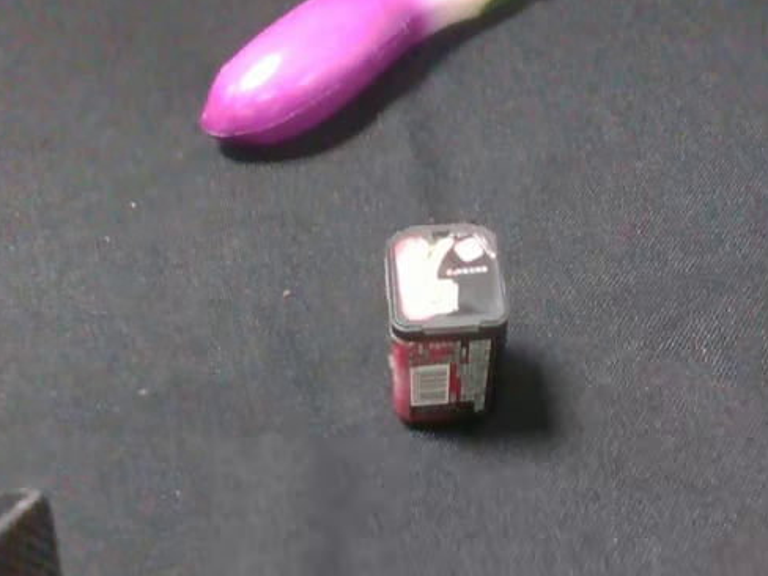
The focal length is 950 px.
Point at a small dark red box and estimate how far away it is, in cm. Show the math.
Position in the image: (444, 326)
Edge pixels: (388, 327), (508, 321)
Size in the image = √((508 − 388)² + (327 − 321)²) = 120 px
Physical size ≈ 4.2 cm
Distance from the camera = focal length × physical size ÷ size in the image = 950 × 4.2 ÷ 120 = 33.2 cm
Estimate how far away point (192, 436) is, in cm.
39.7
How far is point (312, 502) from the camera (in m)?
0.382
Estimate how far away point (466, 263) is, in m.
0.348
